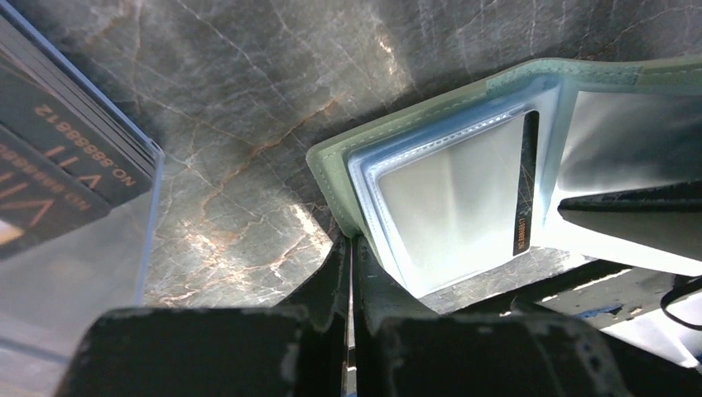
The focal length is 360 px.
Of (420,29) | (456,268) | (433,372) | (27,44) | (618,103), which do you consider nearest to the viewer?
(433,372)

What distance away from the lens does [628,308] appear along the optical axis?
29.7cm

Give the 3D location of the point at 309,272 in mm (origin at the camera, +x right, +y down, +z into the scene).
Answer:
(-22, 33, 161)

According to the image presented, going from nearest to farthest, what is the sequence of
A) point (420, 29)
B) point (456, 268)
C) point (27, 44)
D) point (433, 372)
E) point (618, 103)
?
point (433, 372) < point (27, 44) < point (420, 29) < point (618, 103) < point (456, 268)

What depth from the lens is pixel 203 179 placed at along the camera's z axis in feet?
0.367

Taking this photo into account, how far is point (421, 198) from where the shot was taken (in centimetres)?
13.4

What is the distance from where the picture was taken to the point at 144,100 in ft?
0.296

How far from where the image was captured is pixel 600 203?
0.119 meters

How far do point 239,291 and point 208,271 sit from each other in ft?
0.068

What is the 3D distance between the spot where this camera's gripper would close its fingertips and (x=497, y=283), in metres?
0.114

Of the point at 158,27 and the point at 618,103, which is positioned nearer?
the point at 158,27

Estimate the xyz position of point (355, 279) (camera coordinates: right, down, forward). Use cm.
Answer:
(0.0, 2.2, 10.0)

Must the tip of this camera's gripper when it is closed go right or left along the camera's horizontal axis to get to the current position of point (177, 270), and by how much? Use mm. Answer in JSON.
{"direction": "left", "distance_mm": 68}

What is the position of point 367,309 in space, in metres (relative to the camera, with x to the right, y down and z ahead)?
(0.002, 0.023, 0.076)

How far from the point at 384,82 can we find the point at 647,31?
0.283 ft

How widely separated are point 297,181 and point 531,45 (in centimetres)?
8.4

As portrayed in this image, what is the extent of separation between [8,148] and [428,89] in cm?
10.3

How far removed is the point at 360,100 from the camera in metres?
0.105

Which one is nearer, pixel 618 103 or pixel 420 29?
pixel 420 29

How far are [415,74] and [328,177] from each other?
4.3 cm

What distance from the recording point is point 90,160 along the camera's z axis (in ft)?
0.274

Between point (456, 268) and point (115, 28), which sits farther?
point (456, 268)

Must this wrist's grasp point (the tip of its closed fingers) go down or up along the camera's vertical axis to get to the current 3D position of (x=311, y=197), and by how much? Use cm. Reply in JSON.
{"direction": "up", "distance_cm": 1.9}

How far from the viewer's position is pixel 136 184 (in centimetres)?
9.2

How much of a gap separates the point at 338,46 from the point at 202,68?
0.034m

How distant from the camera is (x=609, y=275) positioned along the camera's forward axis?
9.88 inches

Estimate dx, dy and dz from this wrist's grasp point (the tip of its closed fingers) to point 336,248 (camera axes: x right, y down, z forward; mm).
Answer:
(-5, -1, -22)
